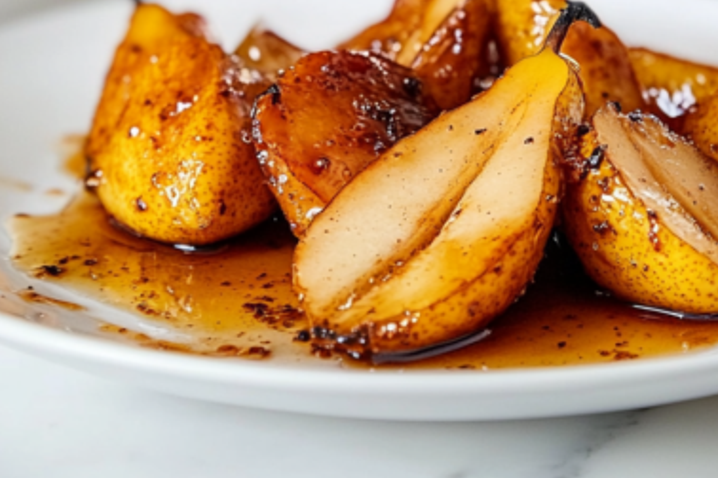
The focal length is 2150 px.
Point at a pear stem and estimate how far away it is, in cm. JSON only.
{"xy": [566, 21], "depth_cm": 45.3}
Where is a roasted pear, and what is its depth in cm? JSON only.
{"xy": [443, 219], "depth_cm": 43.4}
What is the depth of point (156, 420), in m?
0.43
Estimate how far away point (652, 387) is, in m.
0.39
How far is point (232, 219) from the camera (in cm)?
48.3
